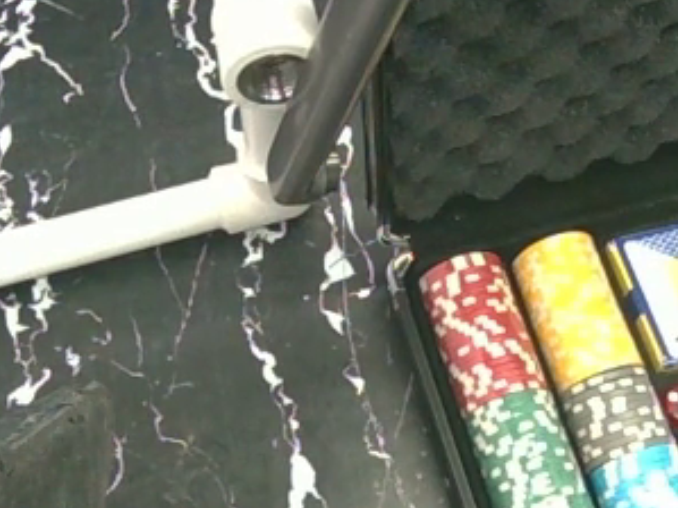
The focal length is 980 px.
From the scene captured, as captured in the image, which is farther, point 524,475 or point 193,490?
point 193,490

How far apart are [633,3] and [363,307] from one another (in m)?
0.192

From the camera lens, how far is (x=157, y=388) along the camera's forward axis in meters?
0.463

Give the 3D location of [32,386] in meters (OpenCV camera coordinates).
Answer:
(-0.142, 0.062, 0.466)

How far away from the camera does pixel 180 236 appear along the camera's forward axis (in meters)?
0.490

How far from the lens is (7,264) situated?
0.476 metres

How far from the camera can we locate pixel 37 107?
0.538 meters

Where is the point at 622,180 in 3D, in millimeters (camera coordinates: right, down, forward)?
(134, -34, 453)

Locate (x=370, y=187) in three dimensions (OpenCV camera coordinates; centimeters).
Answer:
(1.4, -2.8, 41.8)

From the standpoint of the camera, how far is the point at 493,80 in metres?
0.379

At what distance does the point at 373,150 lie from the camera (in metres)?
0.395

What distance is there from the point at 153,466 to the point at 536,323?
184 mm

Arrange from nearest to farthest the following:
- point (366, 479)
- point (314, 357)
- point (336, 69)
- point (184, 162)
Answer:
point (336, 69) → point (366, 479) → point (314, 357) → point (184, 162)

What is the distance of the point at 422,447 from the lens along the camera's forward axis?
1.452 feet

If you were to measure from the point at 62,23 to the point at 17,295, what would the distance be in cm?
16.6

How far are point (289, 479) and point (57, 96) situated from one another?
247 mm

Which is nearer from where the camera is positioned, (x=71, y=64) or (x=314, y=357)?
(x=314, y=357)

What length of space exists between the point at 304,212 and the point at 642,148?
168mm

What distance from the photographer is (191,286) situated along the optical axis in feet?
1.591

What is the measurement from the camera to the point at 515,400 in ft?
1.317

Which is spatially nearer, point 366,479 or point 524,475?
point 524,475

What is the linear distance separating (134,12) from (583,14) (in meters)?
0.292

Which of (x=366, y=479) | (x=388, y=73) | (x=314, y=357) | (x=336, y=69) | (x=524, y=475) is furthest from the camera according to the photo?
(x=314, y=357)
